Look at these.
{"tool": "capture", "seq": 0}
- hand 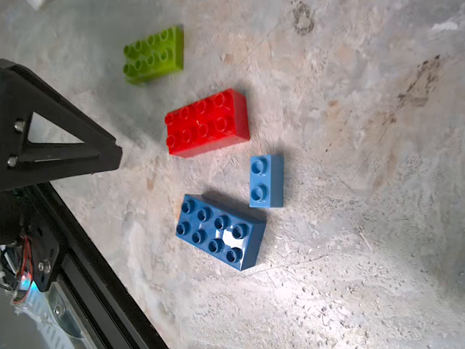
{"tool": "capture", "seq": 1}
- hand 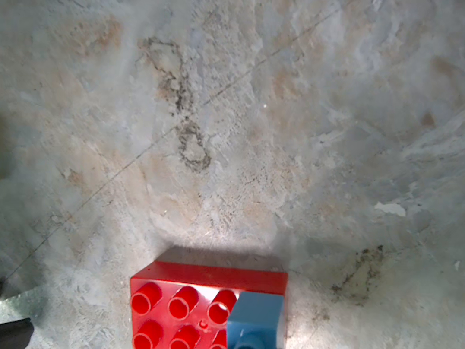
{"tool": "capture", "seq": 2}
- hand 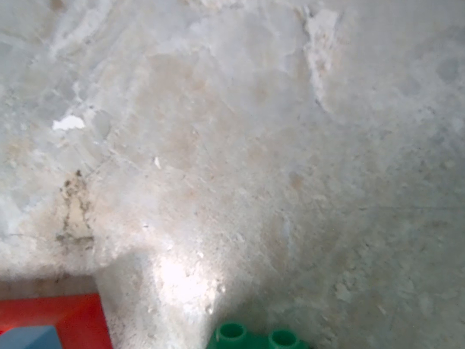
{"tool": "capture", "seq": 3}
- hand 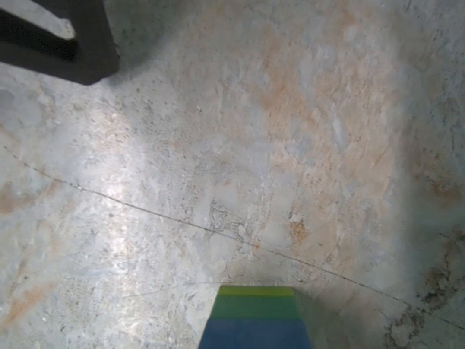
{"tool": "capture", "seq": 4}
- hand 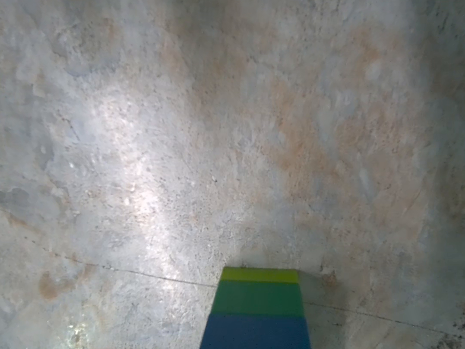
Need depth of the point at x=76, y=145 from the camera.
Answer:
11.1 cm
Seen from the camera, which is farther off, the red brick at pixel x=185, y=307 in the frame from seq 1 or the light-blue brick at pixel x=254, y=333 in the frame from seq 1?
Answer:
The red brick
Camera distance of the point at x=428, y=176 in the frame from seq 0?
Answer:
14.9 cm
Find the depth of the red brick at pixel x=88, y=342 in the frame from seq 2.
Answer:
9.3 cm
